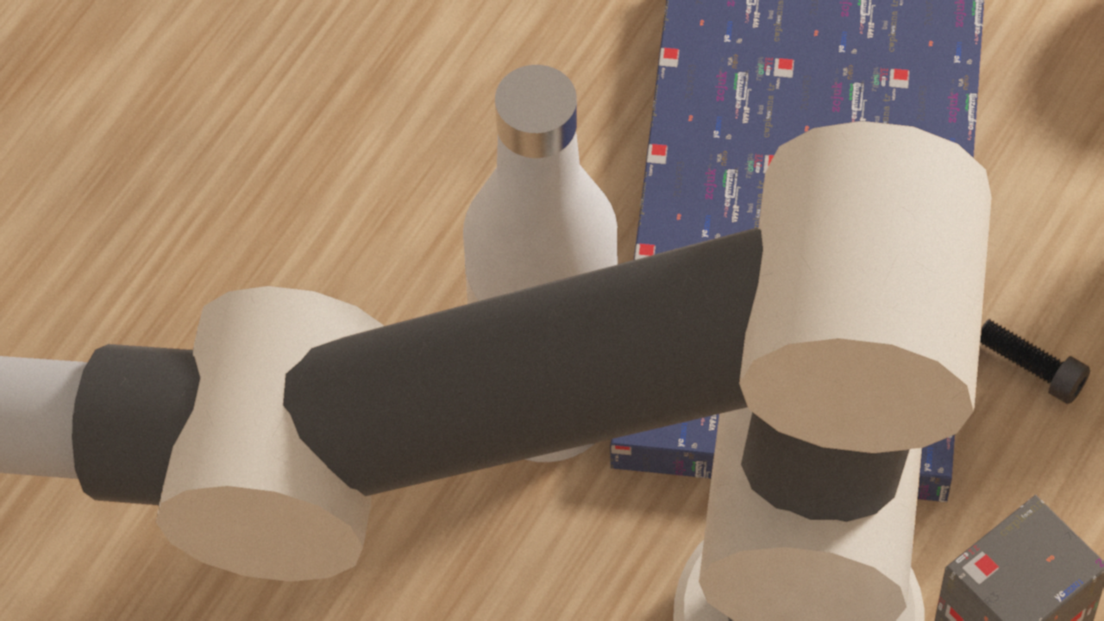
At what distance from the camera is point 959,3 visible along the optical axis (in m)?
1.503

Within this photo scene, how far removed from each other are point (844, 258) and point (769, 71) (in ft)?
1.354

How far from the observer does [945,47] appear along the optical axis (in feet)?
4.892

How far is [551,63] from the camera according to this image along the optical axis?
1.517 m

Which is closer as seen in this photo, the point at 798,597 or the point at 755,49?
the point at 798,597

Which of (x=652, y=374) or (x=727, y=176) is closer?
(x=652, y=374)

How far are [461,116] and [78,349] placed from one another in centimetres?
20.1

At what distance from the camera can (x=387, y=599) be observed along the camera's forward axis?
1386 mm

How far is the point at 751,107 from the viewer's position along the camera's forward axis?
147.7 cm

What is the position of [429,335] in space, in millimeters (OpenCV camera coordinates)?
(-43, 9, 1184)

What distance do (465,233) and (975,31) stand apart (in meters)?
0.304

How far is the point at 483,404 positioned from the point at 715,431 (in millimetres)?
248

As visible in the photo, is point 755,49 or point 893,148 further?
point 755,49

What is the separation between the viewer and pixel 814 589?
1229mm

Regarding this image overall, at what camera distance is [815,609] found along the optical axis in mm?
1244

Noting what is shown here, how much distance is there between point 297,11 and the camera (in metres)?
1.533

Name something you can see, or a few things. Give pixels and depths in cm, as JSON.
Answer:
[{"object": "bolt", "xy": [1038, 361], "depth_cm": 142.3}]

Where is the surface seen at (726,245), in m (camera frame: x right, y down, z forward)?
(0.059, -0.022, 1.130)
